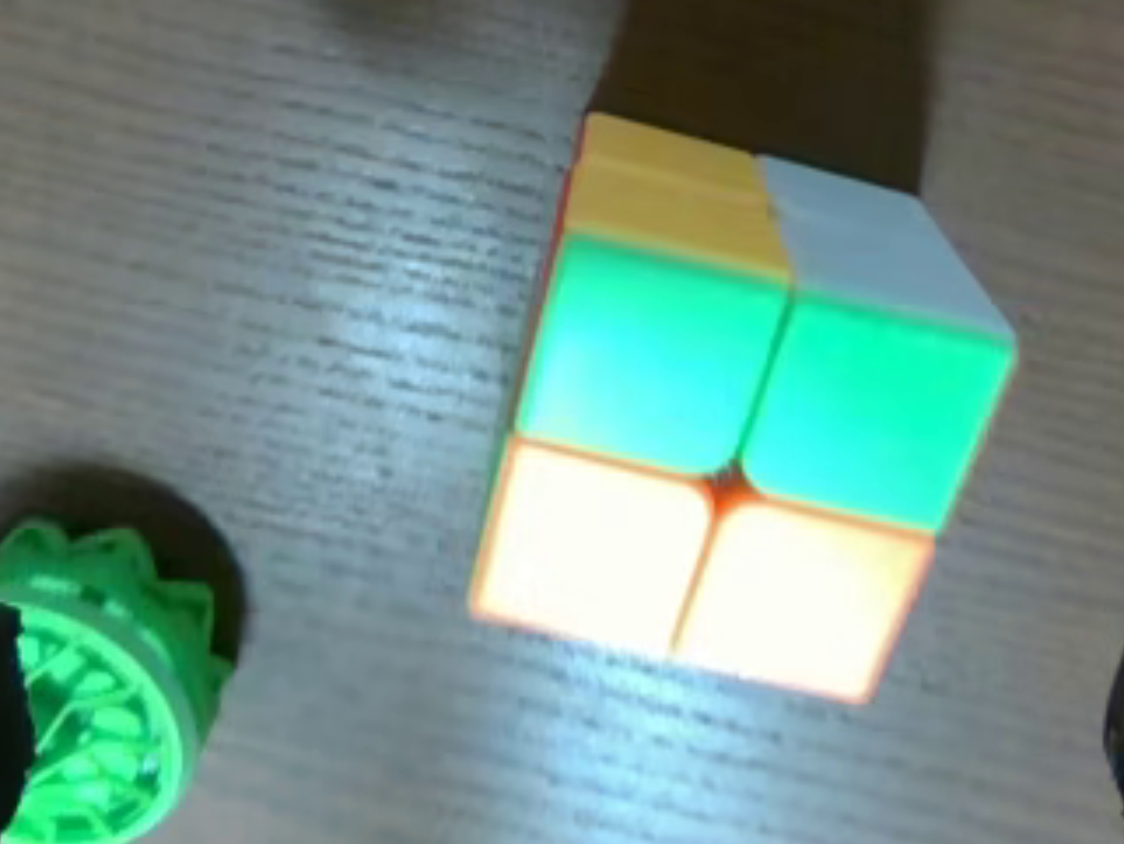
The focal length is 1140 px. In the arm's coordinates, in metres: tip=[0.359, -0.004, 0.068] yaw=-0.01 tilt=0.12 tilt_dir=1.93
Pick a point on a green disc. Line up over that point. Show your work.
Green disc: pixel (127, 677)
Where the gripper would land: (555, 483)
Error right in the image ≈ -0.066 m
Error up in the image ≈ -0.055 m
Image right, in the arm's axes = (cos(yaw), sin(yaw)) = (cos(-0.01), sin(-0.01)) = (1.000, -0.010)
Image up, in the arm's axes = (-sin(yaw), cos(yaw)) = (0.010, 1.000)
Move = error right · image right + error up · image up = -0.066 · (1.000, -0.010) + (-0.055) · (0.010, 1.000) = (-0.067, -0.054) m
New position = tip + move = (0.359, -0.004) + (-0.067, -0.054) = (0.292, -0.058) m
Length of the move = √((-0.067)² + (-0.054)²) = 0.086 m
Lined up already (within 0.02 m)? 0.086 ≥ 0.02, so no
